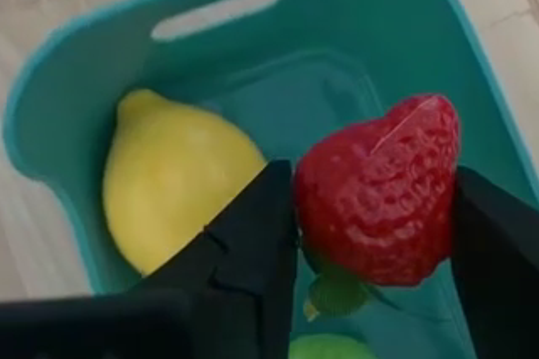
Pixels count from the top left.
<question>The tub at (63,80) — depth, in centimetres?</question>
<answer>The camera is 11.9 centimetres from the tub at (63,80).</answer>
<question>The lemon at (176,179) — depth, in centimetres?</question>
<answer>The camera is 12.9 centimetres from the lemon at (176,179).</answer>
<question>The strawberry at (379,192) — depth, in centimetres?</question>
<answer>The camera is 9.4 centimetres from the strawberry at (379,192).</answer>
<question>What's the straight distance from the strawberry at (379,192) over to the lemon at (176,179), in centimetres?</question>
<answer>It's about 5.7 centimetres.</answer>
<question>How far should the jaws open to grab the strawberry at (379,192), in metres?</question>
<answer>Best guess: 0.028 metres.</answer>
